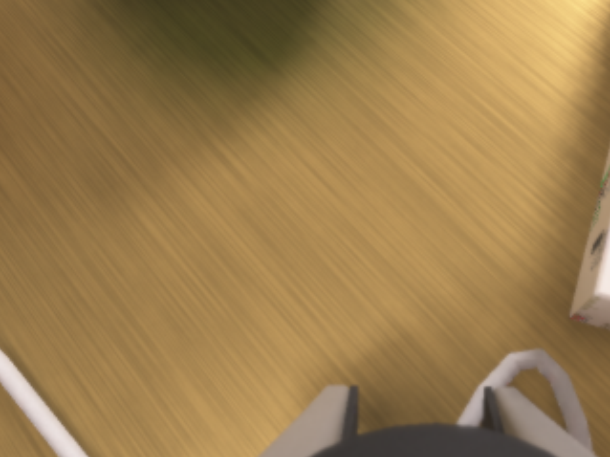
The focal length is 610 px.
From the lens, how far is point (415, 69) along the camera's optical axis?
7.43 inches

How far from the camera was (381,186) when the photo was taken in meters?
0.182

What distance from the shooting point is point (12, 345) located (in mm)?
204

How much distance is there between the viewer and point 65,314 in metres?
0.201

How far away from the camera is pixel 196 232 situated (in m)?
0.196

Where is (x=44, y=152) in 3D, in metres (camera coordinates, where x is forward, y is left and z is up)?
(0.220, 0.084, 0.026)

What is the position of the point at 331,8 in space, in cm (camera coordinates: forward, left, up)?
(20.3, -1.0, 7.4)

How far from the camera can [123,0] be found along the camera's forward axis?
228 mm

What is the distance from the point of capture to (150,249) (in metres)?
0.199

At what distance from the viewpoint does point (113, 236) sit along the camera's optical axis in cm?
20.4

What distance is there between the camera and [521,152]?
17.2cm
